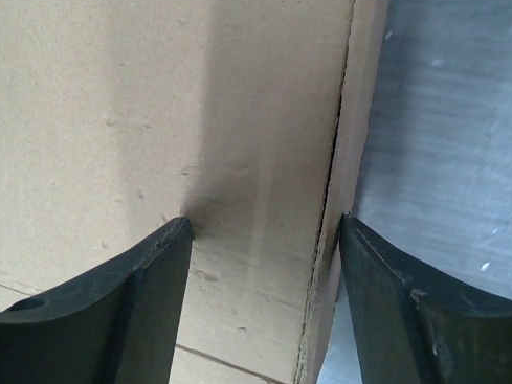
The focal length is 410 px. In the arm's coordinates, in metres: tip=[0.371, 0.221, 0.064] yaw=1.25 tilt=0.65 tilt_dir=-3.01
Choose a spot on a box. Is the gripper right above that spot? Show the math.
Box: pixel (143, 71)
Spot straight below the gripper: (261, 222)
Error right in the image ≈ -0.038 m
Error up in the image ≈ 0.054 m
Image right, in the arm's axes = (cos(yaw), sin(yaw)) = (cos(1.25), sin(1.25)) = (0.315, 0.949)
Image up, in the arm's axes = (-sin(yaw), cos(yaw)) = (-0.949, 0.315)
Move = error right * image right + error up * image up = -0.038 * (0.315, 0.949) + 0.054 * (-0.949, 0.315) = (-0.063, -0.019) m
Target = tip + move = (0.371, 0.221) + (-0.063, -0.019) = (0.308, 0.202) m
Distance to move = sqrt((-0.063)^2 + (-0.019)^2) = 0.066 m
Lined up (within 0.02 m)? 0.066 >= 0.02, so no
